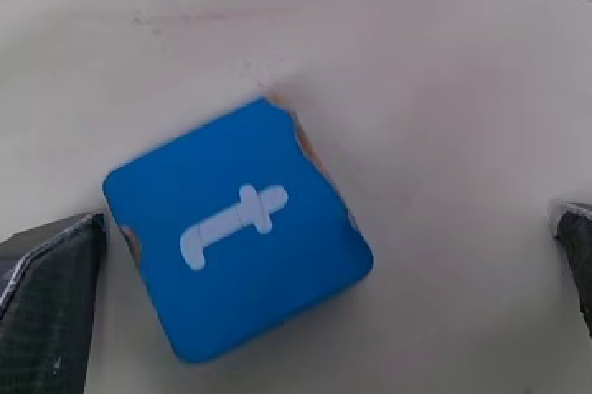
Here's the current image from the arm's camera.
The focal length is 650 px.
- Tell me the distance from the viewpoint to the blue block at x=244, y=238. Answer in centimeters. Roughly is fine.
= 9
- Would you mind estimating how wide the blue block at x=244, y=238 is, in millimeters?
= 30
